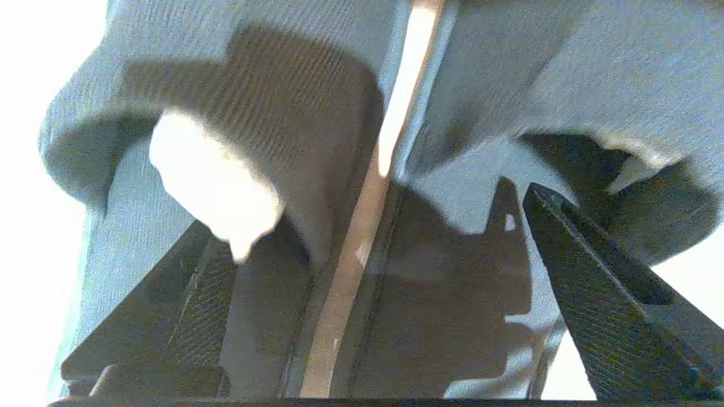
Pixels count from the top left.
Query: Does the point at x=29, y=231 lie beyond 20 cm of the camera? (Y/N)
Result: N
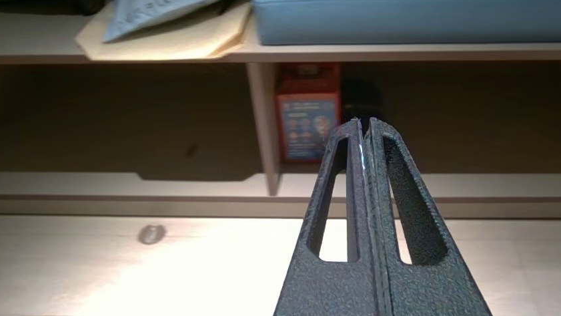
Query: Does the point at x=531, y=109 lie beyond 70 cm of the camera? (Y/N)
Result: Y
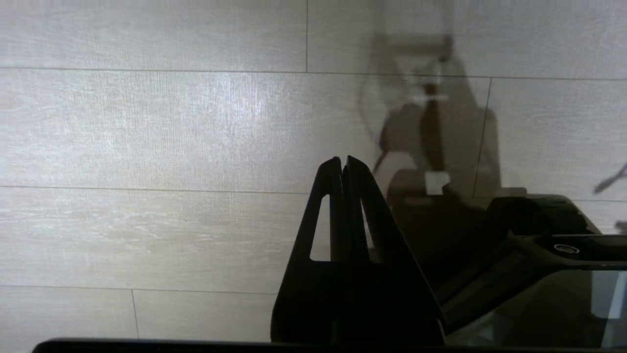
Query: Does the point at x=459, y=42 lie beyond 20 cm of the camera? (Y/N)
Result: Y
